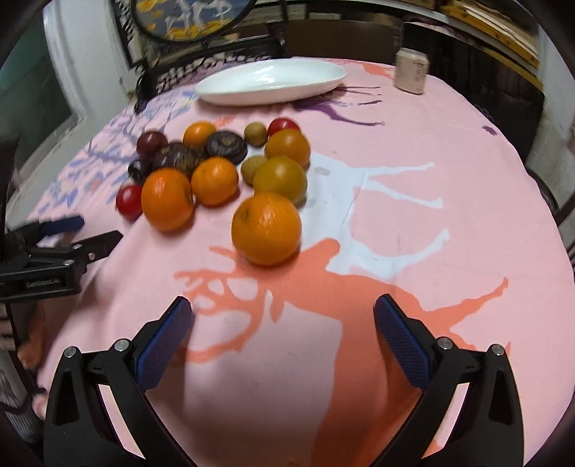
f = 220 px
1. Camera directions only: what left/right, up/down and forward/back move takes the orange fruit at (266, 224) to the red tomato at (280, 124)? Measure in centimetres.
0.5 cm to the right, 10.0 cm up, 8.1 cm forward.
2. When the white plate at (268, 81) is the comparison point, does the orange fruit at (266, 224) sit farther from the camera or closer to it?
Closer.
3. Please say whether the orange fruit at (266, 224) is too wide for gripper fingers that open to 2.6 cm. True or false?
True.
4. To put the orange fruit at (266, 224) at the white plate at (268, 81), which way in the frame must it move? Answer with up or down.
Up.
